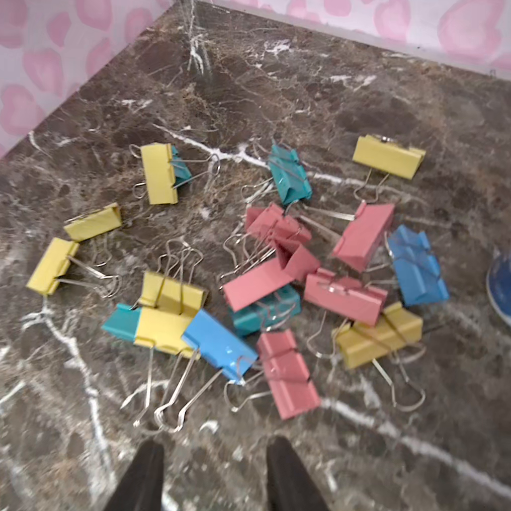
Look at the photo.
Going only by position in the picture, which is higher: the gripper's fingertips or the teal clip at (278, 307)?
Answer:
the teal clip at (278, 307)
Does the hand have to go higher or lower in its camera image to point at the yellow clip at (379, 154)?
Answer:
up
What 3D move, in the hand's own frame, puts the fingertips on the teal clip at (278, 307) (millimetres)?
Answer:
right 48 mm, then down 45 mm, then forward 143 mm
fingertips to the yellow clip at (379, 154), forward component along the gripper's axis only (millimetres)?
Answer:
233 mm
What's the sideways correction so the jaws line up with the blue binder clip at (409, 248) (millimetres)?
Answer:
right 140 mm
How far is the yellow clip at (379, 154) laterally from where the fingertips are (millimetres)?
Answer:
right 141 mm
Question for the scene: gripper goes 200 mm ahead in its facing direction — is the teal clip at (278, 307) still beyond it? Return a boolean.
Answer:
false
